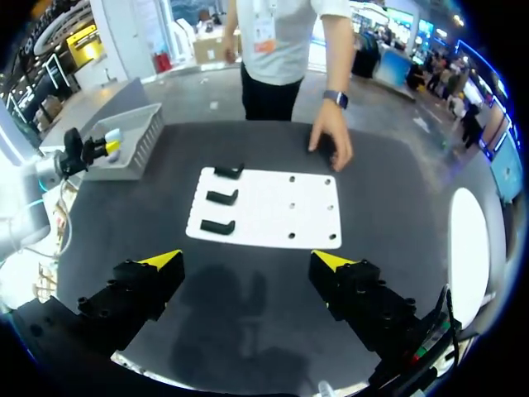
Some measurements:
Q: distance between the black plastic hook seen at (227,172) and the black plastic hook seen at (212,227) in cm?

11.6 cm

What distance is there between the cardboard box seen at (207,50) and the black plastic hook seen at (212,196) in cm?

300.8 cm

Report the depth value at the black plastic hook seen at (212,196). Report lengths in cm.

32.3 cm

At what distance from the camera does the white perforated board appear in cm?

33.3 cm

